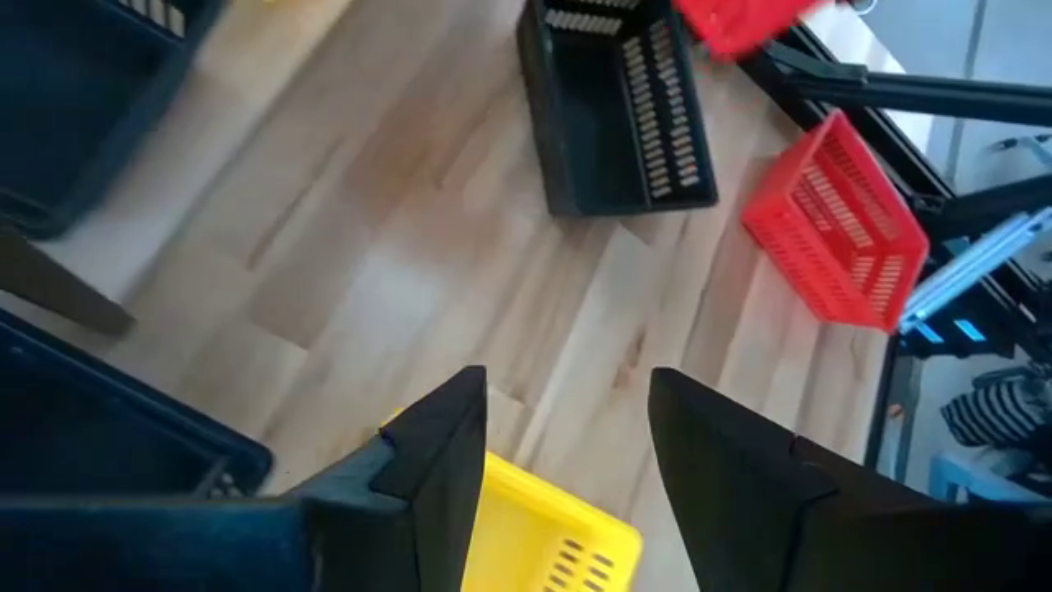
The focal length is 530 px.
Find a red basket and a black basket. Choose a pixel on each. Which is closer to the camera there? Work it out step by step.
Red basket: at (824, 216), depth ≈ 48.0 cm
Black basket: at (618, 132), depth ≈ 38.6 cm
Depths: 38.6 < 48.0
Closer to the camera: black basket
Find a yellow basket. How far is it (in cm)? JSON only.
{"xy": [553, 545], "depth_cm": 31.8}
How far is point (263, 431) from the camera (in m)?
0.260
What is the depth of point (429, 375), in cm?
30.1
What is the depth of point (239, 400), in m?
0.256
